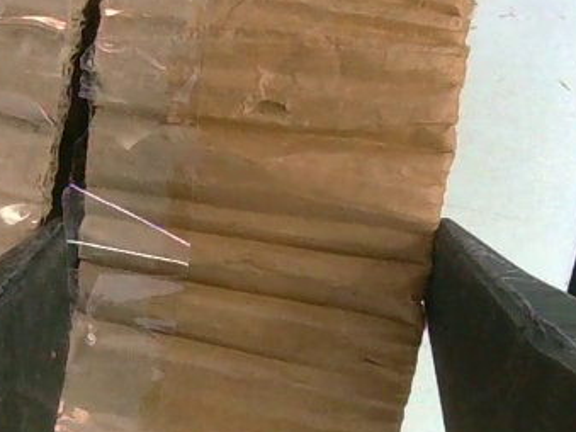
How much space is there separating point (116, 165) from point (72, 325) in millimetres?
30

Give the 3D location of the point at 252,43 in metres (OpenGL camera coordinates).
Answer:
(-0.006, 0.030, -0.123)

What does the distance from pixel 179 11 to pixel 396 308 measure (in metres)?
0.065

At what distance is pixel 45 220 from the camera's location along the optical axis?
5.27 inches

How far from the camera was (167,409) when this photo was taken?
135mm

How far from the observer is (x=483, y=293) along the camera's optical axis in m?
0.107

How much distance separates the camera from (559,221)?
0.341 meters

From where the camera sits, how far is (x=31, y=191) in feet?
0.436

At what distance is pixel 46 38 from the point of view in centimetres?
12.6

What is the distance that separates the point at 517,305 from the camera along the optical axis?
9.9cm

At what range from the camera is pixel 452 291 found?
0.123 metres

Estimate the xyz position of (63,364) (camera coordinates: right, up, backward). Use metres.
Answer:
(-0.039, -0.026, -0.129)

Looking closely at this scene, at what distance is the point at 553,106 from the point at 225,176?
24.6 cm

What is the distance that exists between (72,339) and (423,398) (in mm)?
258

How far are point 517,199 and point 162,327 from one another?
0.245 meters

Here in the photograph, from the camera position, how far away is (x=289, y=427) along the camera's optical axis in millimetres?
137

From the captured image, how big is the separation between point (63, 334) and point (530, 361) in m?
0.078

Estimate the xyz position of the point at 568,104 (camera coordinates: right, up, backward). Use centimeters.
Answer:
(12.7, 5.1, -33.1)
